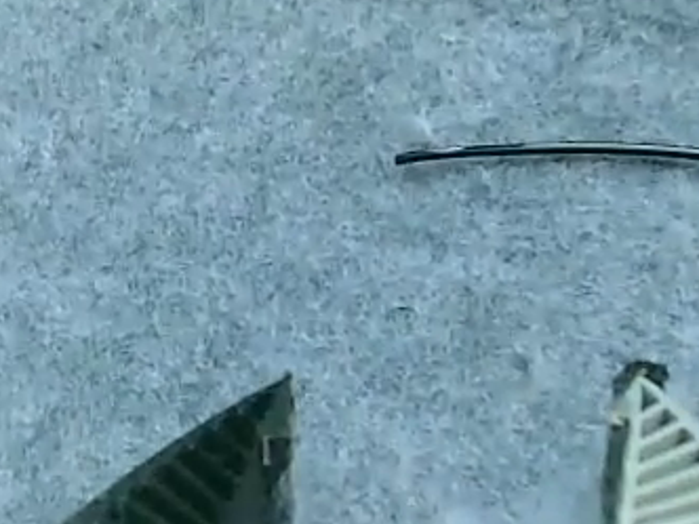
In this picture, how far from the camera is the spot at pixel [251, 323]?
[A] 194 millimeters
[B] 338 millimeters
A
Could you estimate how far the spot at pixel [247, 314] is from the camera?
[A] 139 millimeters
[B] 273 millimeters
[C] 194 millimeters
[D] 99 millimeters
C
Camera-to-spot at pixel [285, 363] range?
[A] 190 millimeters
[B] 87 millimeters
A
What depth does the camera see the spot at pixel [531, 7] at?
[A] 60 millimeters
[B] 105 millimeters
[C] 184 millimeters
C
